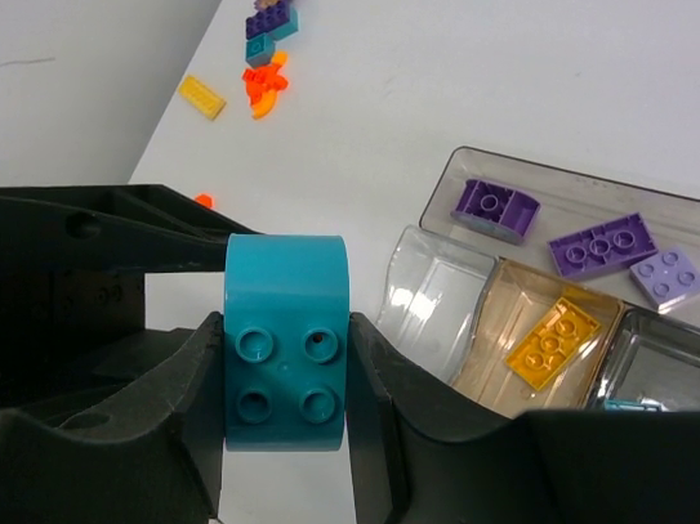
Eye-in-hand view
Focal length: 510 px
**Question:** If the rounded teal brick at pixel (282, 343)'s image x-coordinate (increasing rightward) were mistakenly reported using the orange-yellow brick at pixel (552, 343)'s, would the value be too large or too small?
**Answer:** Too large.

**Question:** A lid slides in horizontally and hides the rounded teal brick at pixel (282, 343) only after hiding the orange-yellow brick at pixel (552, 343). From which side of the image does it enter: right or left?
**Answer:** Right.

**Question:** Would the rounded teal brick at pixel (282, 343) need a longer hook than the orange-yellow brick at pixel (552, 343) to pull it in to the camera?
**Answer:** No.

